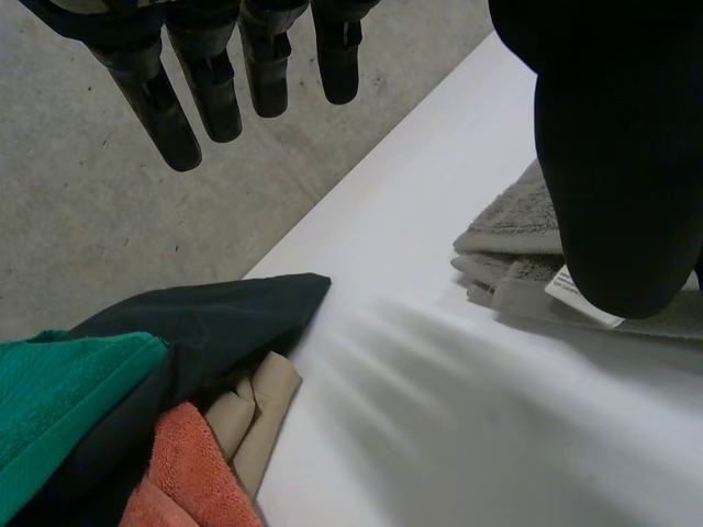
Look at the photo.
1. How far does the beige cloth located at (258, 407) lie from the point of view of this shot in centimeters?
about 30.2 cm
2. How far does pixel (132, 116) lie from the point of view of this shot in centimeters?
about 57.3 cm
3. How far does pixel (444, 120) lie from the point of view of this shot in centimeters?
about 58.3 cm
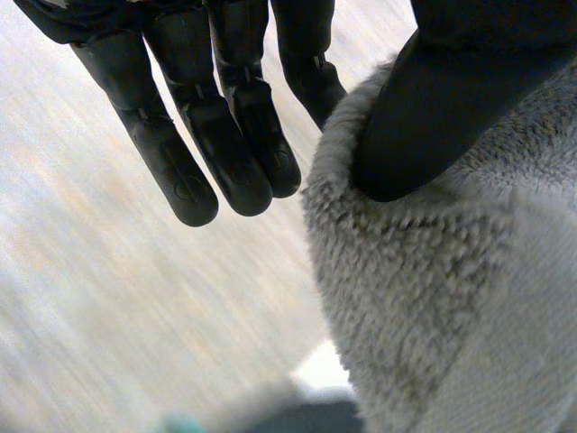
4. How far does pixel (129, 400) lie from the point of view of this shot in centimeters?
about 51.8 cm
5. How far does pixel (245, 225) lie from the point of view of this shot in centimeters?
about 56.9 cm
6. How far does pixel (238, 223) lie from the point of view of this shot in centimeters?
about 56.7 cm
